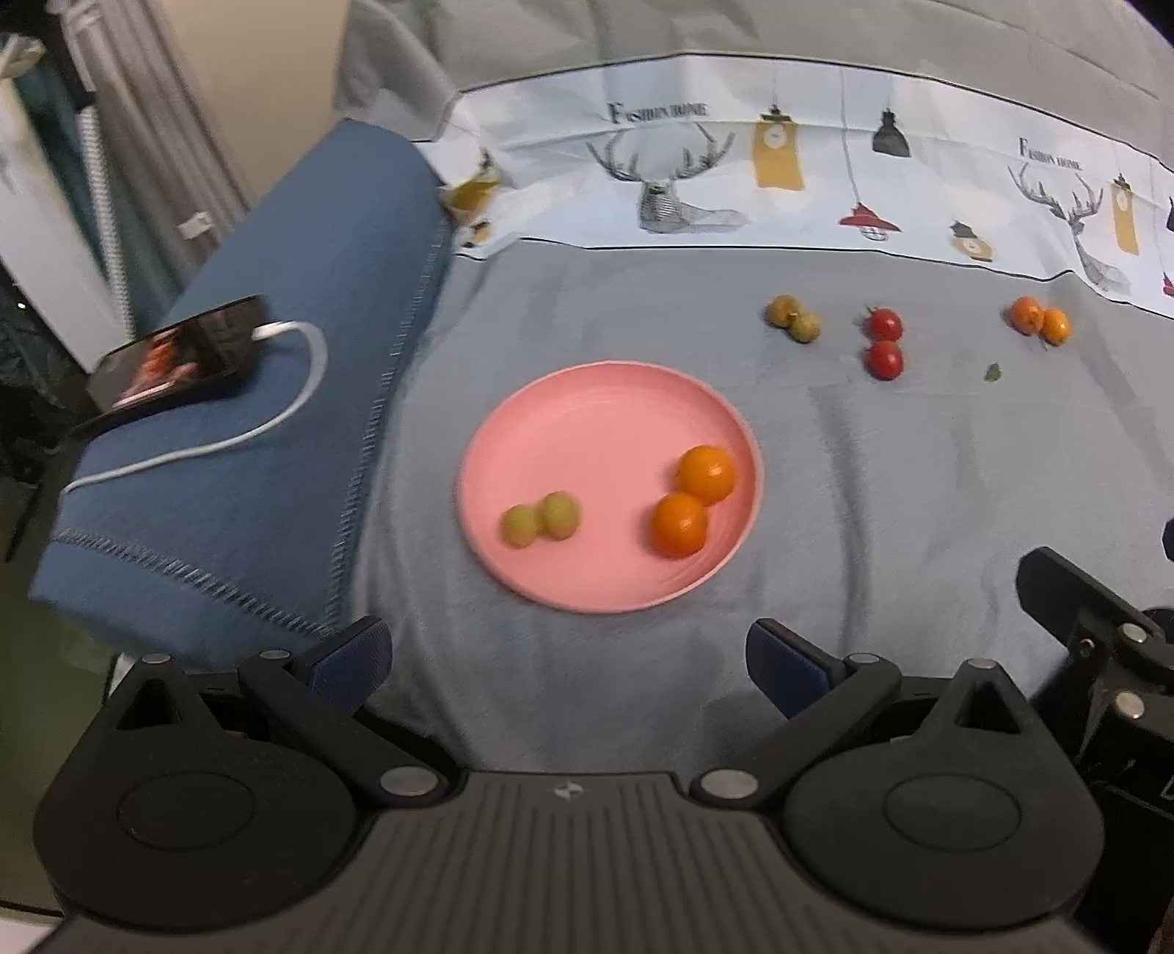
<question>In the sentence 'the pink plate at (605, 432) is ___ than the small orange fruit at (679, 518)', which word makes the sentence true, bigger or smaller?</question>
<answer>Bigger.</answer>
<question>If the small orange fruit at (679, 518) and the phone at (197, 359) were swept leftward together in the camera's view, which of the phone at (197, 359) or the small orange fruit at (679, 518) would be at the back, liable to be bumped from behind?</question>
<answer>The small orange fruit.</answer>
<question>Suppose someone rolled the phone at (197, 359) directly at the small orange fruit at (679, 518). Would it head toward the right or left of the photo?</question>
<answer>Right.</answer>
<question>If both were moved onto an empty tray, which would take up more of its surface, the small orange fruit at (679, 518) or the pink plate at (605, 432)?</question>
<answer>The pink plate.</answer>
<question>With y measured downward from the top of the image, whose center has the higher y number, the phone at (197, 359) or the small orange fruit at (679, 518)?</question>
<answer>The small orange fruit.</answer>
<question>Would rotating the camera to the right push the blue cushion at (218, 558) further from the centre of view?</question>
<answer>Yes.</answer>
